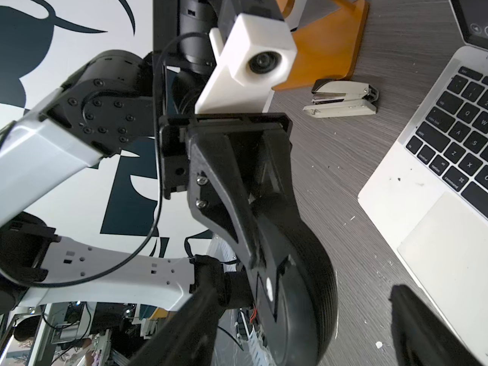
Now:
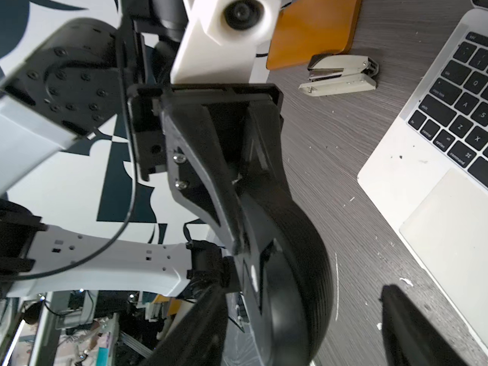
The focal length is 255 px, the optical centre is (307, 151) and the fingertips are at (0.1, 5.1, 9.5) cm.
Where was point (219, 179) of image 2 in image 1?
[238, 200]
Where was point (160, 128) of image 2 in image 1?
[186, 153]
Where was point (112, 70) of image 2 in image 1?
[140, 99]
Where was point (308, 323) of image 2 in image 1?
[319, 330]
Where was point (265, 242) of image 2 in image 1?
[280, 258]
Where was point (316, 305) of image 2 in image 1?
[326, 315]
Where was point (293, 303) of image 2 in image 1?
[305, 312]
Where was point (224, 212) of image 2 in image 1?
[242, 230]
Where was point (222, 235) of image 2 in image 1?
[239, 251]
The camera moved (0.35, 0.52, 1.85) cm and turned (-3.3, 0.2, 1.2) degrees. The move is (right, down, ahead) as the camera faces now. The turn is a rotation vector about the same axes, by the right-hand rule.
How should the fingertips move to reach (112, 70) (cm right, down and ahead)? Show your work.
Match in image 1: (140, 99)
Lens distortion: small
Corrected for the turn = (140, 99) rotated by (3.3, -0.2, -1.2) degrees = (135, 87)
Parallax in x = 135 - 112 = 23 px
Pixels from centre = 135 - 307 = -172 px
Depth = (focal length * move right - pixels from centre * move ahead) / parallax = (255 * 0.35 - (-172) * 1.85) / 23 = (89.25 - (-318.2)) / 23 = 407.45 / 23 = 17.7 cm
Right of the camera ≈ -13.6 cm
Down from the camera ≈ -5.2 cm
From the fingertips = (right, down, depth) - fingertips = (-13.6, -5.2, 17.7) - (0.1, 5.1, 9.5) = (-13.7, -10.3, 8.2) cm
If I closed now, would that point be between the fingertips? no
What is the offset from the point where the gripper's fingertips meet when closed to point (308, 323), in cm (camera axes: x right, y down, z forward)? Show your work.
Match in image 1: (319, 330)
Lens distortion: small, but non-square pixels can throw off triangulation
Depth ≈ 8.8 cm
Right of the camera ≈ 0.0 cm
Down from the camera ≈ 5.6 cm
From the fingertips = (right, down, depth) - fingertips = (0.0, 5.6, 8.8) - (0.1, 5.1, 9.5) = (-0.1, 0.5, -0.7) cm
If I closed now, would that point be between the fingertips? yes
